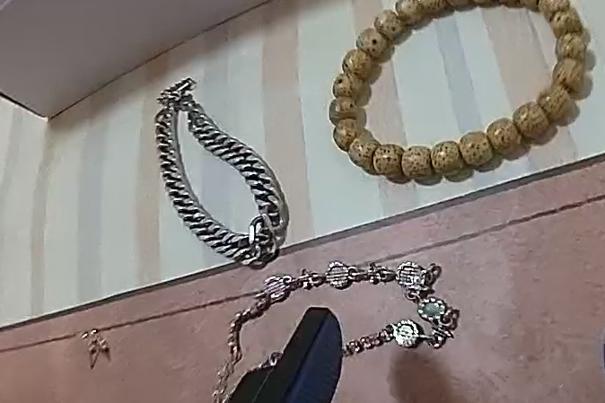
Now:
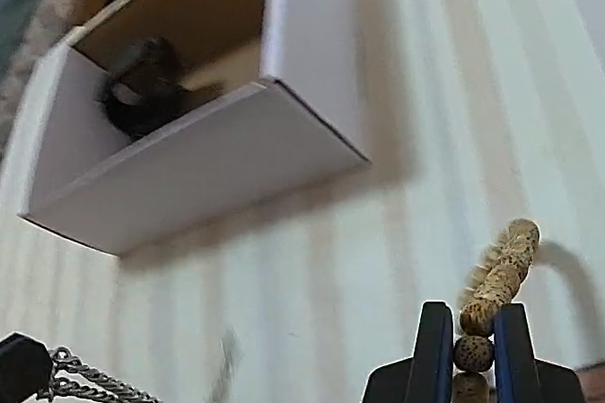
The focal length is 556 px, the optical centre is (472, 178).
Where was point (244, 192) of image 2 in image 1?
[197, 10]
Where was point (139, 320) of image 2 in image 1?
[67, 180]
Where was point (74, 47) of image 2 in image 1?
out of view
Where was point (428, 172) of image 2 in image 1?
out of view
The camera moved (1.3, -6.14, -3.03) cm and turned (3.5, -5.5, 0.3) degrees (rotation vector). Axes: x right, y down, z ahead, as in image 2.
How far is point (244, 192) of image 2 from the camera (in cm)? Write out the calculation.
In image 1: (197, 10)
Lens distortion: too large to triangulate
Estimated depth ≈ 24.1 cm
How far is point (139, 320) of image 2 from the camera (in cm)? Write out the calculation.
In image 1: (67, 180)
Lens distortion: too large to triangulate
Estimated depth ≈ 25.2 cm
